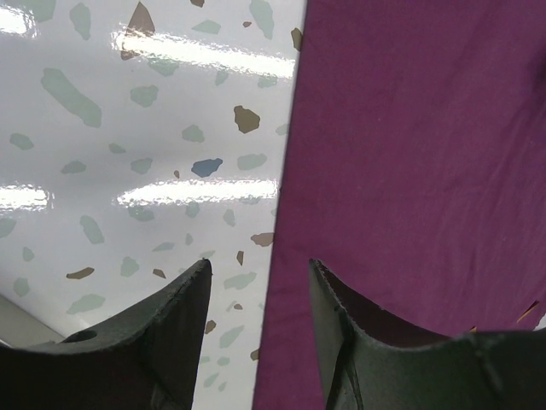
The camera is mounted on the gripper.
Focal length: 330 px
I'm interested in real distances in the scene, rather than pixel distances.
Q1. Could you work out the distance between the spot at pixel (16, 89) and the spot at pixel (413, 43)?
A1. around 9.7 in

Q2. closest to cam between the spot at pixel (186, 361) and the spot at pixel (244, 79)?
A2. the spot at pixel (186, 361)

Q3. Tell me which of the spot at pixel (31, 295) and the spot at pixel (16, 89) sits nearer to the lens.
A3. the spot at pixel (16, 89)

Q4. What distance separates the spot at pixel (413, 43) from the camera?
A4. around 9.6 in

